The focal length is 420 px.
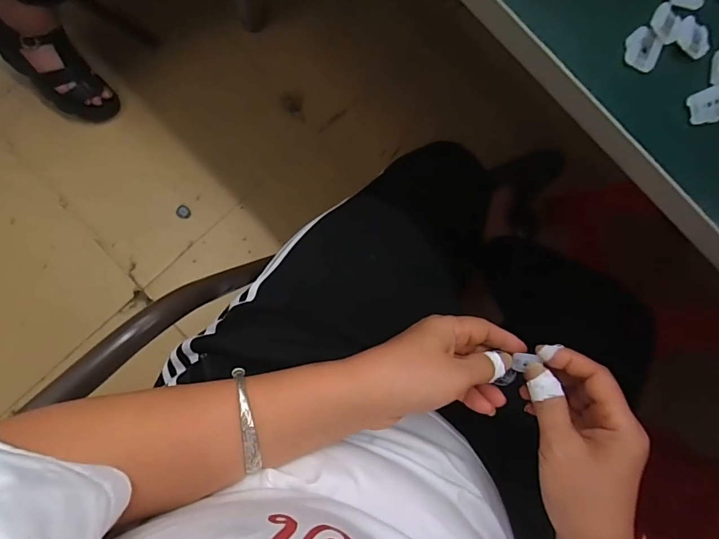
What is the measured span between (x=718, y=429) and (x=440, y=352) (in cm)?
48.5

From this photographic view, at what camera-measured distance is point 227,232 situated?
93.1 centimetres

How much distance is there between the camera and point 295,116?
37.87 inches

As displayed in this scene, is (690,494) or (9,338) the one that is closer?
(690,494)

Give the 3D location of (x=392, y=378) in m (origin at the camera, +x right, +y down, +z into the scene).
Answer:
(0.022, 0.070, 0.272)

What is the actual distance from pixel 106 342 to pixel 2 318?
0.77m

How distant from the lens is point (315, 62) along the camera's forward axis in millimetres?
941

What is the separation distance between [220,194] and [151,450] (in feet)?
2.55

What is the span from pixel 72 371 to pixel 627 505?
0.39 meters

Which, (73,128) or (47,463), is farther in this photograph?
(73,128)

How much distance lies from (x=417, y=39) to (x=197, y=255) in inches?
25.88

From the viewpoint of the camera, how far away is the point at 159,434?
241 mm

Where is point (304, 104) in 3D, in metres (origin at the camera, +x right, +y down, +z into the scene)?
(-0.125, -0.374, 0.959)

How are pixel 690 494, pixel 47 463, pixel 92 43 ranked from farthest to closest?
pixel 92 43 → pixel 690 494 → pixel 47 463

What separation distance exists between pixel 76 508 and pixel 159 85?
3.135 feet

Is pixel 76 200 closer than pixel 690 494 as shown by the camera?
No

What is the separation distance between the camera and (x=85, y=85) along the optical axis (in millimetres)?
868

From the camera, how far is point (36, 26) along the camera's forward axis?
0.78 meters

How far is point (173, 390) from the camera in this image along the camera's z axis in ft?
0.83

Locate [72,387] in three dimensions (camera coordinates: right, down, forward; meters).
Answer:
(-0.204, 0.084, 0.300)

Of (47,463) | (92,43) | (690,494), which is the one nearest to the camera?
(47,463)

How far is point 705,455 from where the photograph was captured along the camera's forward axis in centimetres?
56.3

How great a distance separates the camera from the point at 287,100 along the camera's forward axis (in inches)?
37.75
